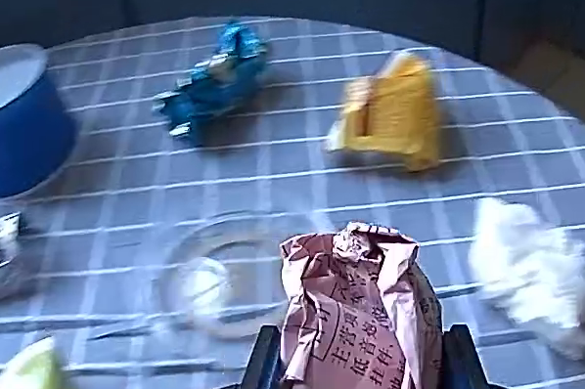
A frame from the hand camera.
To move the white tissue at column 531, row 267 onto the spot of the yellow wrapper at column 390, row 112 by the shortest path, which way does it go in the image, left or right?
A. right
B. left
Answer: B
If this picture were rotated 90 degrees counterclockwise, which of the yellow wrapper or the white tissue would be further left?
A. the yellow wrapper
B. the white tissue
Answer: A
To swap the places of the white tissue and the yellow wrapper, which way in the image must the white tissue move, left or right?
A. left
B. right
Answer: A
If the screen darkens row by row starting at the top, which of the white tissue or the yellow wrapper goes dark first?
A. the yellow wrapper
B. the white tissue
Answer: A
